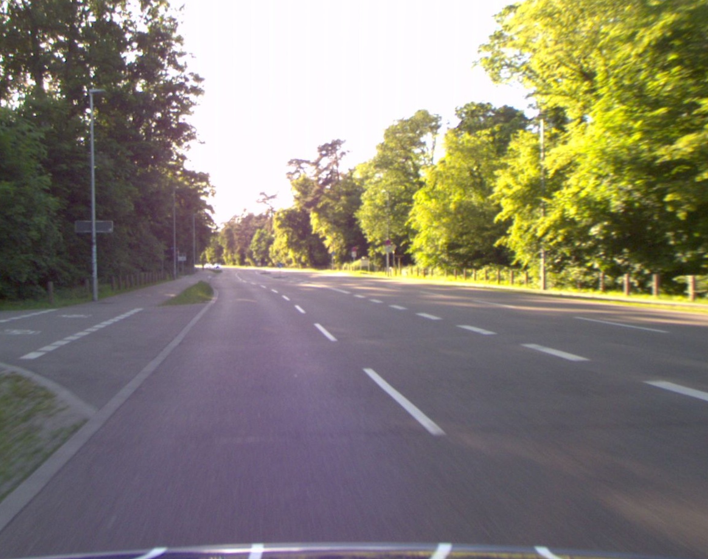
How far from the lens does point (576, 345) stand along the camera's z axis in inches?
397

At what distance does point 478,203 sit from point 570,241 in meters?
11.4

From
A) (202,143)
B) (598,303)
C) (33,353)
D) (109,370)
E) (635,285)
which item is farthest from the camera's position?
(202,143)

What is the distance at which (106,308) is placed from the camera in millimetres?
18540

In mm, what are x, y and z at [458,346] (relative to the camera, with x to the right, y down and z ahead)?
(1651, 1154, 10014)

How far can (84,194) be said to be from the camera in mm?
23432

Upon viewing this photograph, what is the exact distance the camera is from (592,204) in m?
23.9

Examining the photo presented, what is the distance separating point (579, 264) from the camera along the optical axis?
27.3 metres

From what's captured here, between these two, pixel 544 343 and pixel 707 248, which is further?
pixel 707 248

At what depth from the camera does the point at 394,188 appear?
56.8 meters

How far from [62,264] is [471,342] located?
57.8ft

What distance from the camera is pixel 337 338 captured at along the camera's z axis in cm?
1128

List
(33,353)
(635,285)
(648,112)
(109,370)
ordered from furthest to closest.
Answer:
(635,285) → (648,112) → (33,353) → (109,370)

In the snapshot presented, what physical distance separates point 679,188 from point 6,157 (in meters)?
21.7

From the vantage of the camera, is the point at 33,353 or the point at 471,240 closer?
the point at 33,353

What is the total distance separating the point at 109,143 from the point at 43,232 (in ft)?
31.2

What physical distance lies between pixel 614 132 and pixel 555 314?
10366 mm

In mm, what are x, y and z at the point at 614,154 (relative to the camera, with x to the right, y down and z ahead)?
(8606, -4344, 20906)

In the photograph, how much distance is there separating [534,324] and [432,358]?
4.58m

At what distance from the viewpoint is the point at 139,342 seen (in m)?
11.1

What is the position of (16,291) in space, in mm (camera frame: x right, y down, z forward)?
(-12455, 446, 18453)

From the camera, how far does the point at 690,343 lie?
10185 millimetres

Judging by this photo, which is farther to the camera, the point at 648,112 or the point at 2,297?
the point at 648,112
